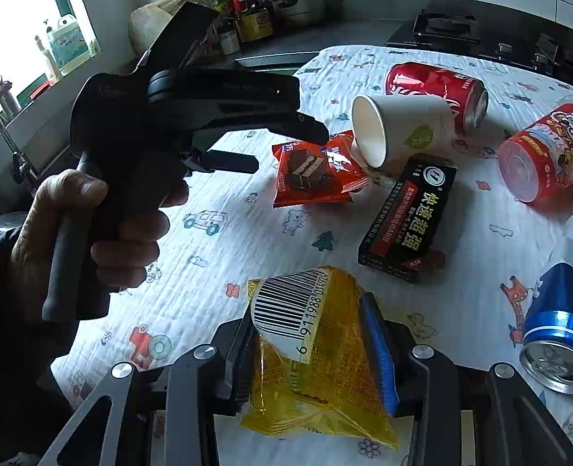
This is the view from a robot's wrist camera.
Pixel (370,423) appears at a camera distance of 81 mm.
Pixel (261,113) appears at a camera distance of 149 mm.
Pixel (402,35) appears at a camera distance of 603 mm.
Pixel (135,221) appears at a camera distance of 143 mm.
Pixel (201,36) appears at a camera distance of 142 mm.
